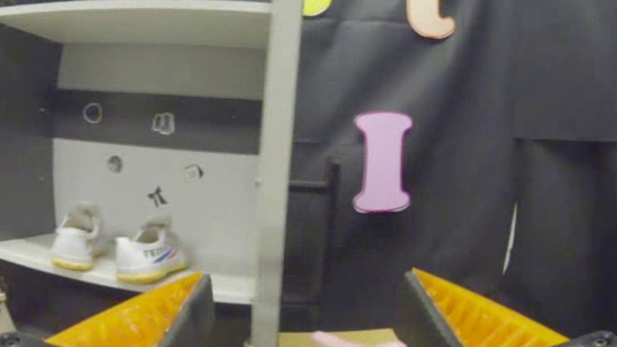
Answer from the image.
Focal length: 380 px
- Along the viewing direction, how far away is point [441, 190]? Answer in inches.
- 40.9 inches from the camera.
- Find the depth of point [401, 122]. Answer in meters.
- It's about 1.011 meters away.
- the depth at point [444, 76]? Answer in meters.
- Estimated at 0.981 meters.
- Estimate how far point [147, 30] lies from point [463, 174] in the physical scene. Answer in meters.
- It's about 0.926 meters.
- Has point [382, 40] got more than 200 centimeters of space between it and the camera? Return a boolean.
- False
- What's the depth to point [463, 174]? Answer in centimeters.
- Depth: 102.7 centimeters.
